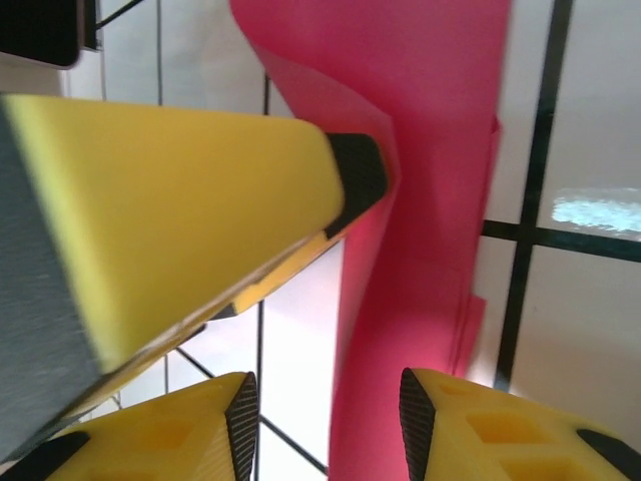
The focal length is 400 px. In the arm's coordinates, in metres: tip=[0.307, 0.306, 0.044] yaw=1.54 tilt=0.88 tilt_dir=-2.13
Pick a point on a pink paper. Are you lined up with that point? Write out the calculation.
Pink paper: at (404, 72)
Where the gripper would land if lowered straight down: (407, 356)
Error right in the picture ≈ 0.002 m
Error up in the picture ≈ 0.079 m
Picture right, in the arm's axes = (cos(yaw), sin(yaw)) = (cos(1.54), sin(1.54)) = (0.031, 1.000)
Picture up, in the arm's axes = (-sin(yaw), cos(yaw)) = (-1.000, 0.031)
Move = error right × picture right + error up × picture up = 0.002 × (0.031, 1.000) + 0.079 × (-1.000, 0.031) = (-0.079, 0.004) m
Target = tip + move = (0.307, 0.306) + (-0.079, 0.004) = (0.228, 0.310) m
Length of the move = √((-0.079)² + 0.004²) = 0.079 m
Lined up (within 0.02 m)? 0.079 ≥ 0.02, so no
